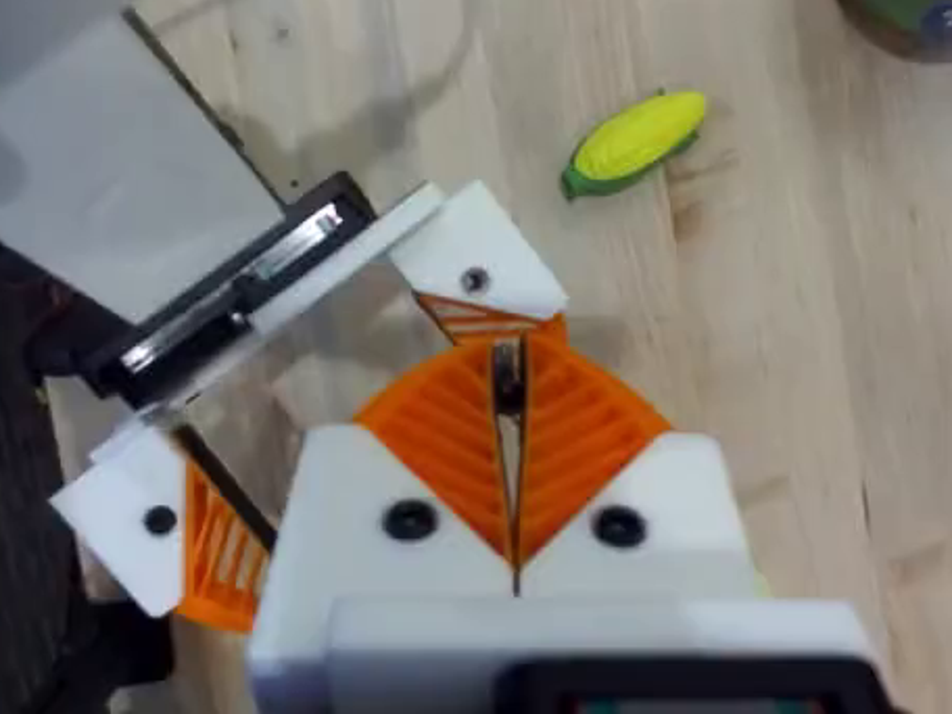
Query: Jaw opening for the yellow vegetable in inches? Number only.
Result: 1.4
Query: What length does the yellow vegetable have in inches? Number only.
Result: 3.5
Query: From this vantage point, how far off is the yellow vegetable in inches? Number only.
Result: 16.1
